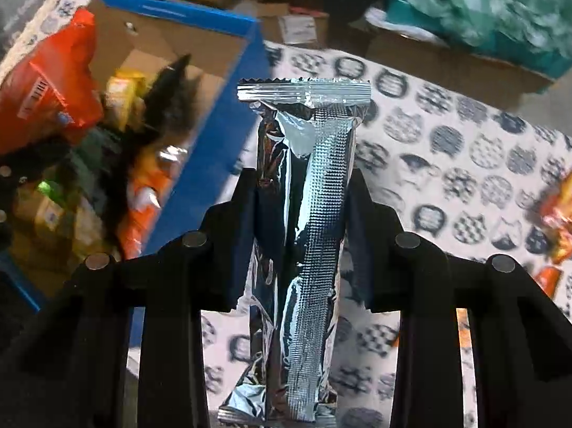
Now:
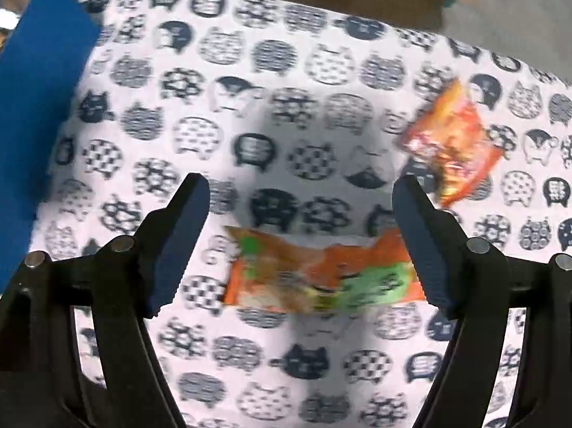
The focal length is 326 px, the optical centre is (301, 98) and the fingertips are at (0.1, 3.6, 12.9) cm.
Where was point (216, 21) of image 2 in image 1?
[399, 102]
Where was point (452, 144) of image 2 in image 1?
[571, 218]
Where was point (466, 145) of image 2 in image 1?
out of view
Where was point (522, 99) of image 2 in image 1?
out of view
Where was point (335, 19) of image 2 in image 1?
[493, 114]
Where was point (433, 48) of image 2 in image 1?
[555, 143]
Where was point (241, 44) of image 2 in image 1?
[420, 126]
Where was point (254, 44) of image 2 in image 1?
[431, 128]
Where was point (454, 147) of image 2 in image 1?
out of view
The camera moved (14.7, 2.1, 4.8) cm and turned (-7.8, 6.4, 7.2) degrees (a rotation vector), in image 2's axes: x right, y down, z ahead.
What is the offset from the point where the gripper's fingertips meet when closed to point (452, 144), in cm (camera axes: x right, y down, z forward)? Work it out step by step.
Match in image 1: (571, 218)
Lens distortion: too large to triangulate
Estimated depth ≈ 22.3 cm
Right of the camera ≈ 11.2 cm
Down from the camera ≈ 3.4 cm
Offset = (right, down, depth) - fingertips = (11.2, 3.4, 22.3) - (0.1, 3.6, 12.9) = (11.1, -0.2, 9.4) cm
Is that point where the fingertips would close? no
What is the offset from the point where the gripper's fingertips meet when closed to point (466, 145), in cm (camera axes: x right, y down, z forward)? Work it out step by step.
Match in image 1: out of view, so can't triangulate
Estimated depth ≈ 22.3 cm
Right of the camera ≈ 12.6 cm
Down from the camera ≈ 3.6 cm
Offset = (right, down, depth) - fingertips = (12.6, 3.6, 22.3) - (0.1, 3.6, 12.9) = (12.5, 0.0, 9.4) cm
Is that point where the fingertips would close? no
